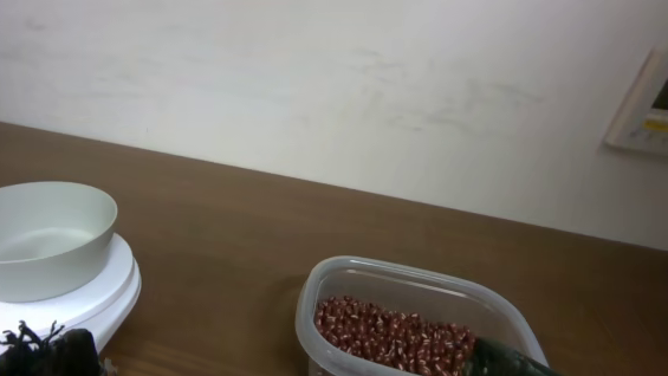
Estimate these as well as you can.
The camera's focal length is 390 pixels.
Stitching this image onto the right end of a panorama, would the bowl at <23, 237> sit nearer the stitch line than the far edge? Yes
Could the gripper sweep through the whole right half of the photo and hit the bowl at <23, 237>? No
